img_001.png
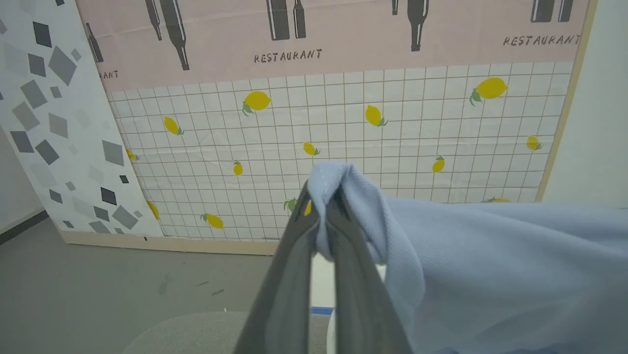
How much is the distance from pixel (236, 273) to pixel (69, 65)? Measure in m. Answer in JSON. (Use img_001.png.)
{"value_m": 0.824}
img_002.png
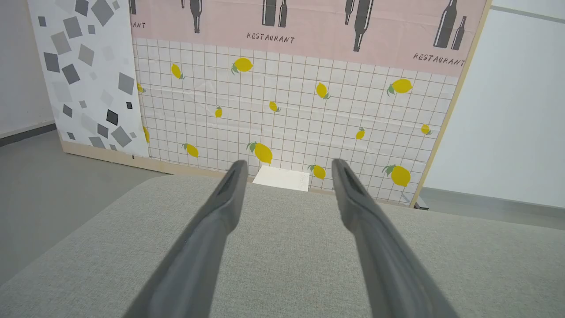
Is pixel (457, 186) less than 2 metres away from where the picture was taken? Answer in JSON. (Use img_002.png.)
{"value": true}
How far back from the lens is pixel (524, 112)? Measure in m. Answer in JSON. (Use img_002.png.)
{"value_m": 0.900}
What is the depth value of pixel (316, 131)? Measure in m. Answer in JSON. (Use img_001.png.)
{"value_m": 0.675}
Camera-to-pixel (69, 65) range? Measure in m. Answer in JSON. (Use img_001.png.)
{"value_m": 0.679}
